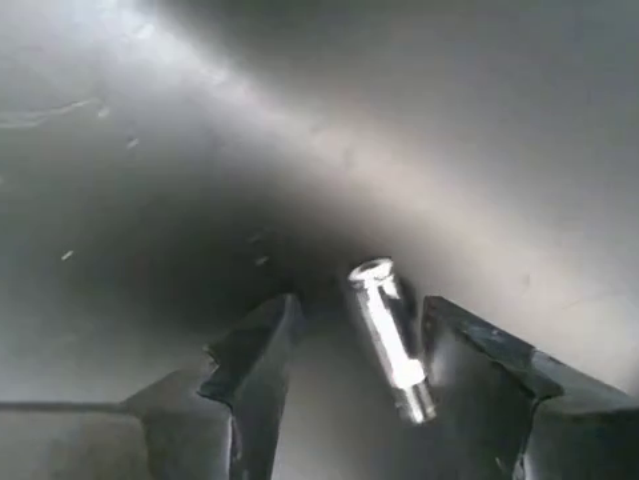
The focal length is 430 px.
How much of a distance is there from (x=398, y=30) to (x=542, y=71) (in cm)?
3.7

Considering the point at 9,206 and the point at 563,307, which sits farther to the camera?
the point at 563,307

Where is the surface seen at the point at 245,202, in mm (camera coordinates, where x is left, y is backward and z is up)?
(17, -98, 9)

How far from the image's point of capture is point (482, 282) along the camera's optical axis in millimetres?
111

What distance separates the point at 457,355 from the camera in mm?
85

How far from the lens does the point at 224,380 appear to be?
2.50 inches

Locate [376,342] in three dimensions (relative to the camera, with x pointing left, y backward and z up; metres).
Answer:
(-0.014, -0.109, -0.026)

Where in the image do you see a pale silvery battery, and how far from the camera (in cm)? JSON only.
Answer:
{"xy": [386, 338], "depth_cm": 10.7}

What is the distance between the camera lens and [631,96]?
109mm

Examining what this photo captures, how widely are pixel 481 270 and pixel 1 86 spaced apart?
0.115 metres

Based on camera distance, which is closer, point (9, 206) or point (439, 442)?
point (9, 206)

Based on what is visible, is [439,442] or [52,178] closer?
[52,178]

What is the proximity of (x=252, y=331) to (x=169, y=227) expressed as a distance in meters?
0.032

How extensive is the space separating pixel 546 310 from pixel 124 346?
10.7 centimetres

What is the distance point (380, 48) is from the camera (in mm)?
97

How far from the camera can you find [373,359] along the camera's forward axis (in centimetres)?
11.0

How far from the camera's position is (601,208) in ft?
0.370

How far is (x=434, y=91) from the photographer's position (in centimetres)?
10.0
